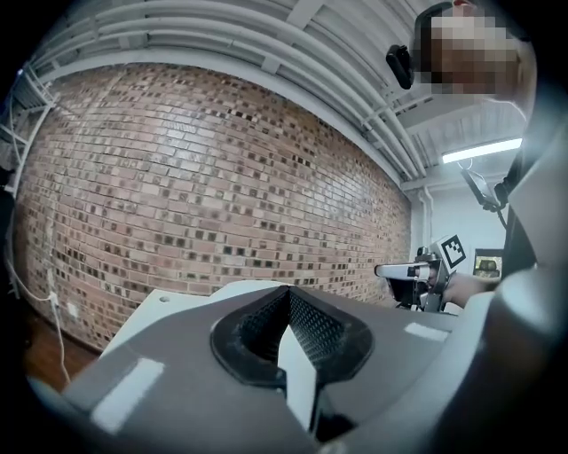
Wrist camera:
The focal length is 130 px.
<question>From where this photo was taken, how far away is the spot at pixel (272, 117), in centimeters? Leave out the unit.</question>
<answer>88.1</answer>
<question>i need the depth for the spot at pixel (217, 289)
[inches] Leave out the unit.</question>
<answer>26.7</answer>
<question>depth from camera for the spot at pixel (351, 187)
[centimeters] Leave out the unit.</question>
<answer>125.9</answer>
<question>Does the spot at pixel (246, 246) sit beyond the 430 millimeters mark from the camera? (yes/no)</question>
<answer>Yes.</answer>
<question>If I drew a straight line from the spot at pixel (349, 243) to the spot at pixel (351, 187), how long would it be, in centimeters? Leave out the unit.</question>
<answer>56.3</answer>
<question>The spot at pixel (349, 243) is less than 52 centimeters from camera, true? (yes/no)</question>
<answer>No.</answer>
